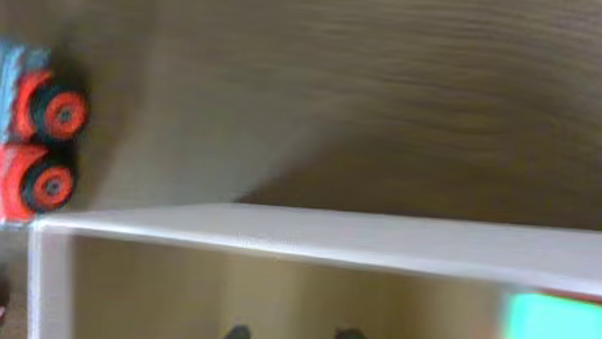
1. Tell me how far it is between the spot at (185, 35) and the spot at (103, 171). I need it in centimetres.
9.5 centimeters
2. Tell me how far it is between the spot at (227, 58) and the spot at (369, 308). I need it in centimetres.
14.3 centimeters
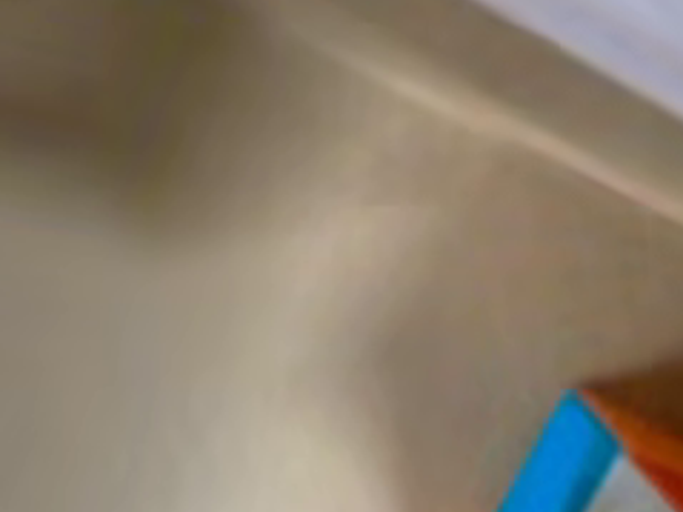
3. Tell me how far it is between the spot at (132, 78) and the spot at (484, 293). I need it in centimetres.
5.6 centimeters
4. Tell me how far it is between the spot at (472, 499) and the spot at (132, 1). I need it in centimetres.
8.5 centimeters
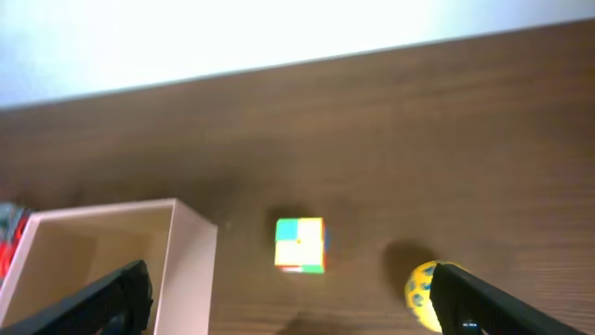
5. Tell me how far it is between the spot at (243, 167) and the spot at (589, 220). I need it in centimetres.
41.9 centimeters
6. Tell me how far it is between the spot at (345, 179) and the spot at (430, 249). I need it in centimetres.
13.3 centimeters
